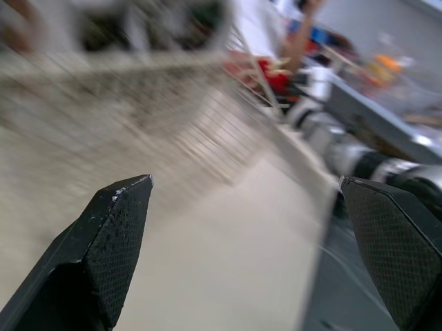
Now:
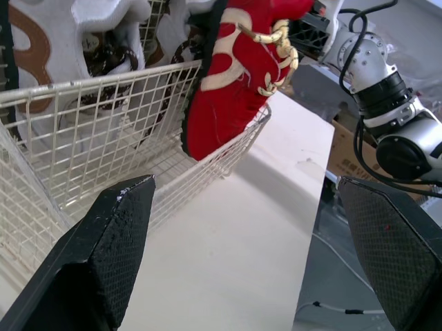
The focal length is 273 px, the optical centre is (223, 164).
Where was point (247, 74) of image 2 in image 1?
moved
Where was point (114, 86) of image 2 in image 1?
moved
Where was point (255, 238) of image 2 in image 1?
[258, 246]
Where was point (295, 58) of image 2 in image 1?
moved
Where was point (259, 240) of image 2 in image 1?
[262, 249]
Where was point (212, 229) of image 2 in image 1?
[211, 234]
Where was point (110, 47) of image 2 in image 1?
moved
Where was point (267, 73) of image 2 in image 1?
moved
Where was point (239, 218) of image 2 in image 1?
[241, 224]
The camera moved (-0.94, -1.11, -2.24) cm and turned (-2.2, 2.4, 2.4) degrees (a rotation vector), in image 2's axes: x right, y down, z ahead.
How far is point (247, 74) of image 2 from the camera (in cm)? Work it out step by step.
Match in image 1: it moved, so can't triangulate
Depth by eye ≈ 21.6 cm
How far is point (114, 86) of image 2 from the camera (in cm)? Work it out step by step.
Match in image 1: it moved, so can't triangulate
Depth by eye ≈ 16.7 cm
